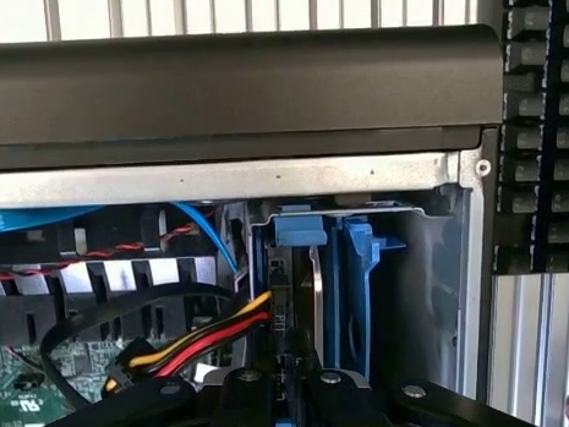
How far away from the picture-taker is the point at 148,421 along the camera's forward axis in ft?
0.296

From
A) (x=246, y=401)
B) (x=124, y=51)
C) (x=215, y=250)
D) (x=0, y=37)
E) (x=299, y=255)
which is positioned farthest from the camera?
(x=0, y=37)

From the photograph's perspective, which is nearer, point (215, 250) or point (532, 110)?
point (215, 250)

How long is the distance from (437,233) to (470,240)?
0.106 ft

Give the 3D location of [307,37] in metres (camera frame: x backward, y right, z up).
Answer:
(-0.143, 0.007, 0.052)

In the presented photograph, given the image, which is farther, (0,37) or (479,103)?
(0,37)

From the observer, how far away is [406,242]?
0.207m

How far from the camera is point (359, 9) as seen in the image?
0.310m

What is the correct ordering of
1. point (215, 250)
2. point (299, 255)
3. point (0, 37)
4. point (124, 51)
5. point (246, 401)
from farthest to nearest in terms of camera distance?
point (0, 37), point (215, 250), point (299, 255), point (124, 51), point (246, 401)

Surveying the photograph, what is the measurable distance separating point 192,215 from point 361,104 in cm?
8.8

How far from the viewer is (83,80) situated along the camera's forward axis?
0.132m

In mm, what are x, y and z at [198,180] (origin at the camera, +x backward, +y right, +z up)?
(-141, -25, 10)

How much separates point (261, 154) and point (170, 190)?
1.13 inches

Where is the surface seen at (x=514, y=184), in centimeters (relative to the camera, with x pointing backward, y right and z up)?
(-30.3, 13.8, 1.8)

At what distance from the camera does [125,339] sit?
22.8cm

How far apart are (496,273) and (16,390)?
1.053 ft

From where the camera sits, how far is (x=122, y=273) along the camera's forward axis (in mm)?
216

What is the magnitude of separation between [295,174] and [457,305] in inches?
3.03

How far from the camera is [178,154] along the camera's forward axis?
5.46 inches

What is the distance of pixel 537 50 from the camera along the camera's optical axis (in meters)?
0.285

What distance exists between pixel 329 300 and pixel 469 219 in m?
0.076

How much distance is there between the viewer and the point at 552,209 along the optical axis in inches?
11.91

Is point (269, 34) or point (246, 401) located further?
point (269, 34)
